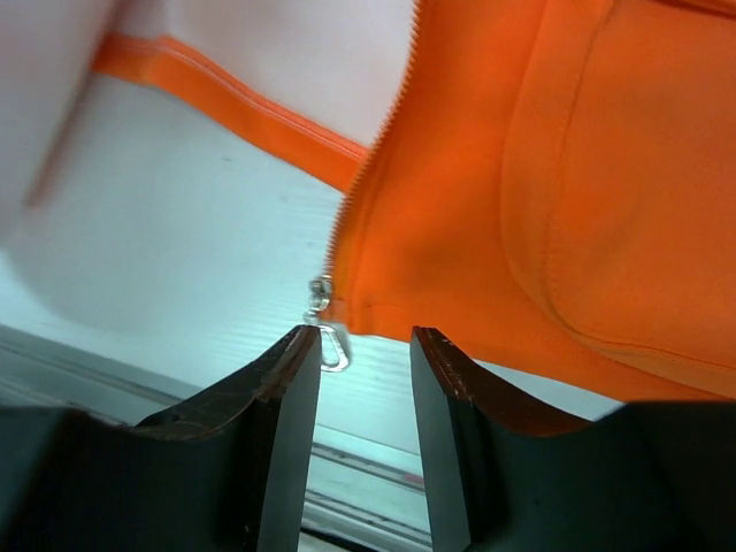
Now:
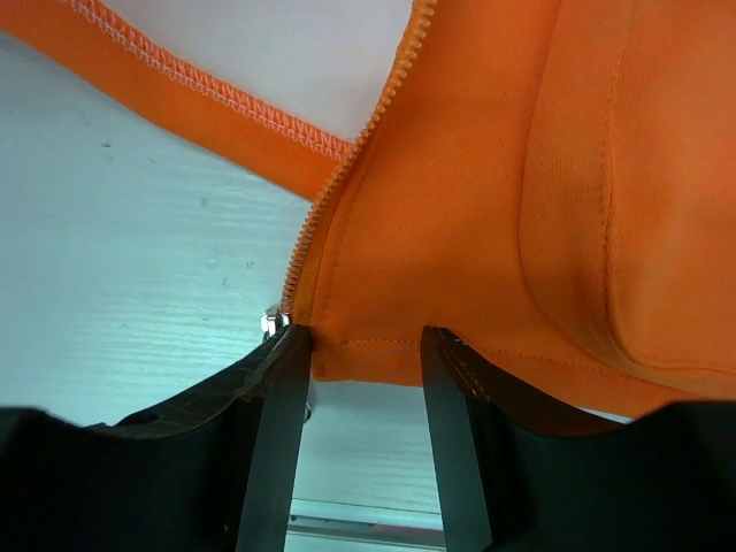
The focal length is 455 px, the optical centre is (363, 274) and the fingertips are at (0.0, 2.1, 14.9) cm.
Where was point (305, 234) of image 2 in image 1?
[338, 223]
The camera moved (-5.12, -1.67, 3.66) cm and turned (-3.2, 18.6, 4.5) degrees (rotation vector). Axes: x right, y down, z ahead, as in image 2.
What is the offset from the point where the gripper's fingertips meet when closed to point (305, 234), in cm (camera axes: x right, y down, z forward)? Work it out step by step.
Same point in image 1: (338, 223)
Lens distortion: small
Without the rotation = (338, 223) rotated by (3.2, -18.6, -4.5) degrees = (175, 200)
Disparity in x = 175 - 305 = -130 px
Pixels from centre = 175 - 363 = -188 px
Depth = (focal length * move right - pixels from centre * move ahead) / disparity = (455 * (-5.12) - (-188) * 3.66) / (-130) = (-2329.6 - (-688.08)) / (-130) = -1641.52 / (-130) = 12.6 cm
Right of the camera = (x - centre x) * depth / focal length = (305 - 363) * 12.6 / 455 = -1.6 cm
Down from the camera = (y - centre y) * depth / focal length = (234 - 274) * 12.6 / 455 = -1.1 cm
From the fingertips = (right, down, depth) - fingertips = (-1.6, -1.1, 12.6) - (0.0, 2.1, 14.9) = (-1.6, -3.2, -2.3) cm
If I closed now, would that point be between the fingertips? no
